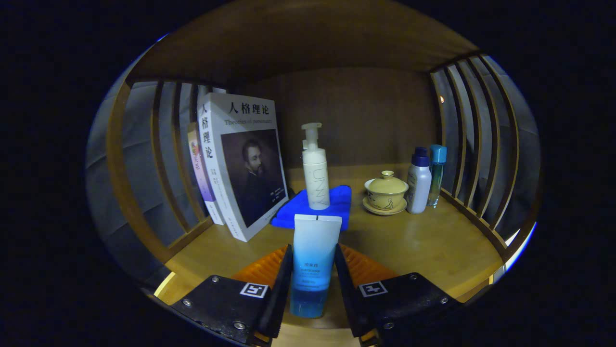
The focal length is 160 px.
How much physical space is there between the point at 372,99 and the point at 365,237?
32.1cm

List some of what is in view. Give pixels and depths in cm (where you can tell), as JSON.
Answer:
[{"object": "folded blue cloth", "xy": [337, 202], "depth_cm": 30.0}, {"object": "white pump bottle", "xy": [315, 168], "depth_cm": 26.5}, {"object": "wooden countertop", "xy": [423, 245], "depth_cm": 17.1}, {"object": "saucer", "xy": [386, 213], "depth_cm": 24.9}, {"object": "thick book", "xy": [243, 164], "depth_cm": 22.7}, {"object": "slatted wooden side rail", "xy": [164, 183]}]

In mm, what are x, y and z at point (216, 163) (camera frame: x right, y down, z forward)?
(-127, -26, 182)

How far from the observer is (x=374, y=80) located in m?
0.271

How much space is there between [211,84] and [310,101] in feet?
0.824

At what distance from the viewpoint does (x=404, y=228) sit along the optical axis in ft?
0.723

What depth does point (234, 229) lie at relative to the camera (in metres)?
0.226

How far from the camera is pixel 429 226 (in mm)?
206

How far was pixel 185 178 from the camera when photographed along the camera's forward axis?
8.70 inches

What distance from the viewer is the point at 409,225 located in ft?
0.735

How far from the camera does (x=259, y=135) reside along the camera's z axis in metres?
0.255

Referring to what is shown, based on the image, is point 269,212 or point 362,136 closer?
point 269,212

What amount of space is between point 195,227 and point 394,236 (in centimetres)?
36.0

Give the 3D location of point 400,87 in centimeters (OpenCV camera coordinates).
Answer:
(20.6, -24.6, 26.4)

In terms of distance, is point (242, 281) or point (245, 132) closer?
point (242, 281)

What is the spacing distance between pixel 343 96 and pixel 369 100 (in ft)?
0.199

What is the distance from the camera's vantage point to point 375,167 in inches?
13.73

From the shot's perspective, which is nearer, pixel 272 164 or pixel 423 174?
pixel 423 174
